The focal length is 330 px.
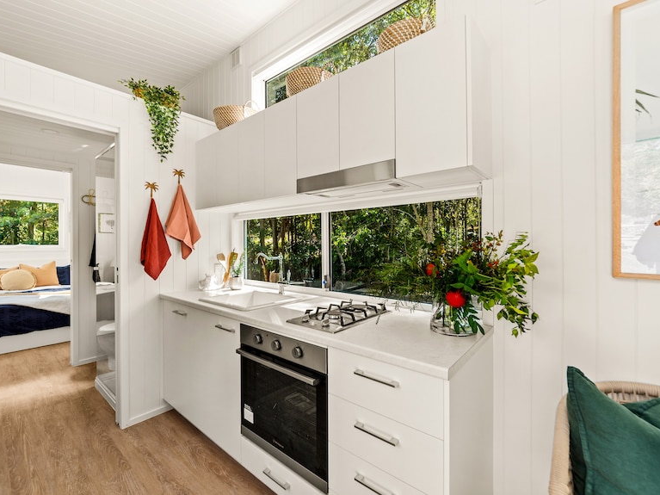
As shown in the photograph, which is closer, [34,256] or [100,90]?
[100,90]

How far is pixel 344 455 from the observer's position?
53.0 inches

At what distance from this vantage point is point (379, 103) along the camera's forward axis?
5.08 feet

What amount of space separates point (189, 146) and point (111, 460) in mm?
2261

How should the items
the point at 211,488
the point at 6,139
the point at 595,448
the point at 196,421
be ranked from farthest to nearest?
1. the point at 6,139
2. the point at 196,421
3. the point at 211,488
4. the point at 595,448

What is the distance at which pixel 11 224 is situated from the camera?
5.34 meters

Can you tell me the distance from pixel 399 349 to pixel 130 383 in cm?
214

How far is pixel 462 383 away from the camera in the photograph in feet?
3.90

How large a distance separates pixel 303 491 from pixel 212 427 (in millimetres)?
795

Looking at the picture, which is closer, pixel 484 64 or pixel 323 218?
pixel 484 64

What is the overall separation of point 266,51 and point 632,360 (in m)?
3.00

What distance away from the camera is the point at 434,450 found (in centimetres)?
109

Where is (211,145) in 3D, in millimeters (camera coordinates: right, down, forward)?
(-935, -803, 2589)

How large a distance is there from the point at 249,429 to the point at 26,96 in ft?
7.52

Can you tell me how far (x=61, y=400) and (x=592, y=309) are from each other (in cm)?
372

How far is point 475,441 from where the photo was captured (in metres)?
1.34

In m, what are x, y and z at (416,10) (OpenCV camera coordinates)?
(0.51, -1.40, 2.00)

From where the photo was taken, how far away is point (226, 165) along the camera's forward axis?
244 centimetres

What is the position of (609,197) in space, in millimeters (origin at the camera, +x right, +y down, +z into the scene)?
(1065, -191, 1313)

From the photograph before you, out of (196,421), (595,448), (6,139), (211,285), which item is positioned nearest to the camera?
(595,448)

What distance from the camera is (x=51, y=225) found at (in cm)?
573

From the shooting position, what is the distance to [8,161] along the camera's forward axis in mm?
3556

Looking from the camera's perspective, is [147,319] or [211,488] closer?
[211,488]
